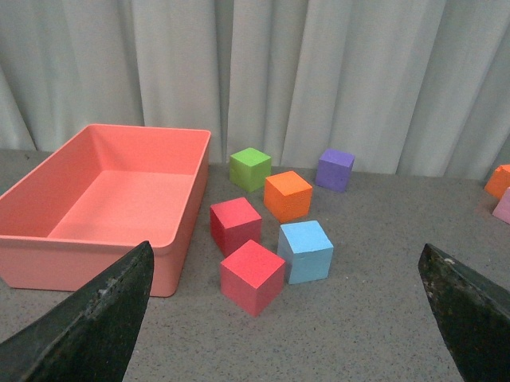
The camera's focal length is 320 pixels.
Would moving the gripper 0.5 meters in its pointing direction leave it still before the coral bin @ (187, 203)? (yes/no)
No.

Do I correct left or right to get aligned with the coral bin?
left

Left or right of the claw is the orange block?
right

would 0.8 meters of forward travel leave the gripper short of the orange block
(yes/no)
No.

